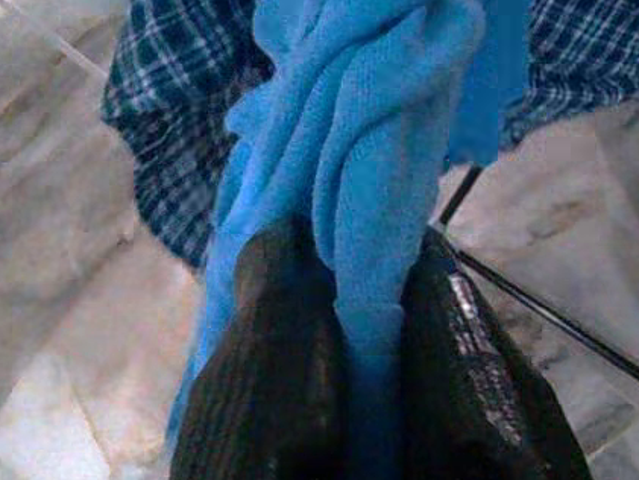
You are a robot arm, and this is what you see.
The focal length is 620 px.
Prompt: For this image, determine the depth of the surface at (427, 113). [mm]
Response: 74mm.

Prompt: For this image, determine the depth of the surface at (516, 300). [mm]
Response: 962mm.

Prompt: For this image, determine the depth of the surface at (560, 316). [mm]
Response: 954mm.

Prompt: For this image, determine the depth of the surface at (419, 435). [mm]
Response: 61mm.

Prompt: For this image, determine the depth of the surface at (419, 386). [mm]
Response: 63mm.

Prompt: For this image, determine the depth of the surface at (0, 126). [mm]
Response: 969mm.

